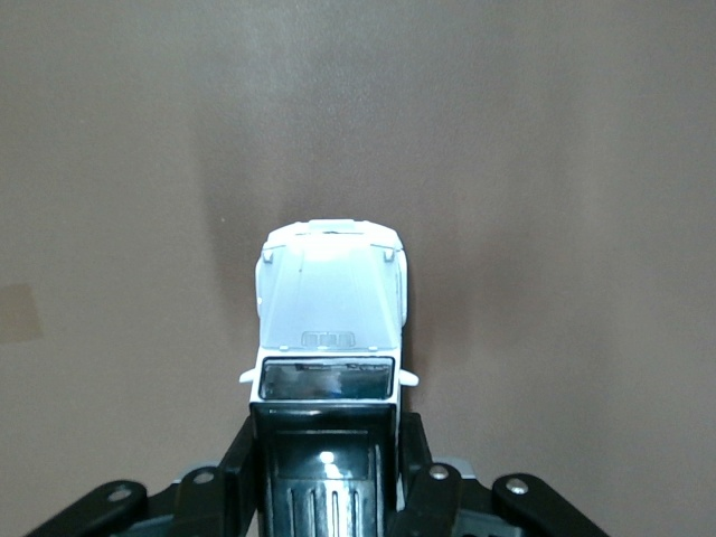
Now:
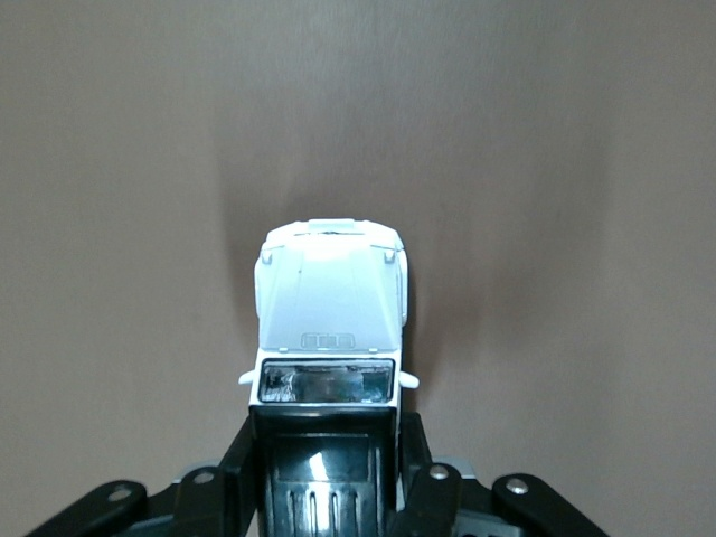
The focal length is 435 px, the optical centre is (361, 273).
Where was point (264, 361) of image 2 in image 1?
moved
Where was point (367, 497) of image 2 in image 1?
moved
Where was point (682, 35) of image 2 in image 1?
out of view
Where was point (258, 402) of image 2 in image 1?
moved
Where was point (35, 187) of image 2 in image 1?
out of view
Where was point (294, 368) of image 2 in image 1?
moved
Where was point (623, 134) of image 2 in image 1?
out of view
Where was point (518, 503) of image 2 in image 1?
on the gripper
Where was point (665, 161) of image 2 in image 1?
out of view
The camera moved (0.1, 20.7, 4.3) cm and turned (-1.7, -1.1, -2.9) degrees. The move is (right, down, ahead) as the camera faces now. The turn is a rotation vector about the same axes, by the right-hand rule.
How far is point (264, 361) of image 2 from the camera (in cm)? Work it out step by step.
Same point in image 1: it moved, so can't triangulate
Depth ≈ 13.3 cm
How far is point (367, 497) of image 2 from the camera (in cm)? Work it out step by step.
Same point in image 1: it moved, so can't triangulate
Depth ≈ 12.4 cm
